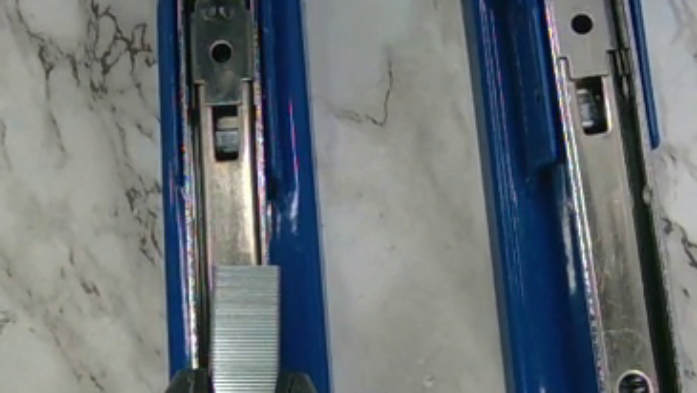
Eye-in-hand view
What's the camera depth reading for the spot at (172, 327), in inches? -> 6.8 inches
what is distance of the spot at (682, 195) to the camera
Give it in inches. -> 7.4 inches
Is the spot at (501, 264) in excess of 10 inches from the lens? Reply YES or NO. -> NO
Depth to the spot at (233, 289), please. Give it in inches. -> 5.6 inches
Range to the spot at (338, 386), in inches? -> 7.2 inches
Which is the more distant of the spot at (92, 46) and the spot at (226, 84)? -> the spot at (92, 46)
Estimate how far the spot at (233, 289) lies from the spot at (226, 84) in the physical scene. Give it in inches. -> 1.7 inches
